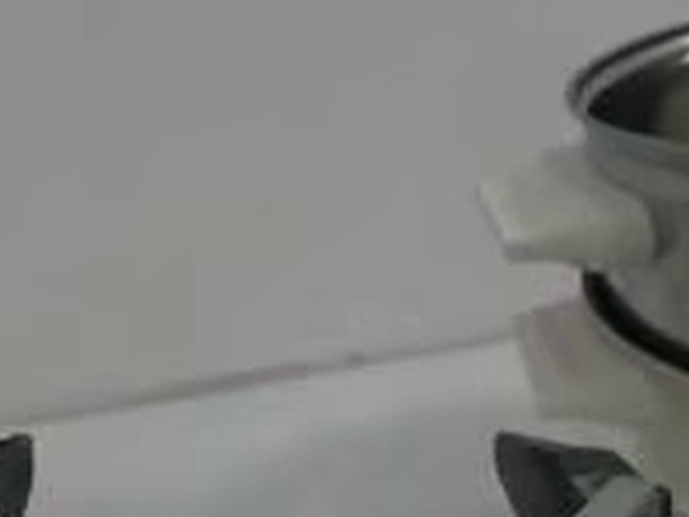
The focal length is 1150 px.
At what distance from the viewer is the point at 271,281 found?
2.480 feet

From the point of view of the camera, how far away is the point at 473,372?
0.734 m

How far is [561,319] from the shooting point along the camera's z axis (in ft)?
1.444

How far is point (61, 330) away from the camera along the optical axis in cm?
75.5

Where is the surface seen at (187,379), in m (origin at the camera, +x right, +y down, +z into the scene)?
(-0.107, 0.080, 0.771)

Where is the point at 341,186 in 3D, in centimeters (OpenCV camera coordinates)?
(-0.4, -4.7, 74.0)

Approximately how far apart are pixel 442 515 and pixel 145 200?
0.919ft

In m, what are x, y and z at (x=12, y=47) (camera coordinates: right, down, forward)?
(-0.208, -0.132, 0.693)

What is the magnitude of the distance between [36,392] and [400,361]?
0.244 meters

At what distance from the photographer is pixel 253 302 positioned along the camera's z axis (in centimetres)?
75.9

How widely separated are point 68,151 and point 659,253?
1.476ft

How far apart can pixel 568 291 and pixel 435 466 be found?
0.192m

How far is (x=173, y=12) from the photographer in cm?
69.5

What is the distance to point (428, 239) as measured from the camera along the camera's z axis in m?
0.755

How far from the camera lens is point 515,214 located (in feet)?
1.286

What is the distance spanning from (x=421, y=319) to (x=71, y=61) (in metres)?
0.282

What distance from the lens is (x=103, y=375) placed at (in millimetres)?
767
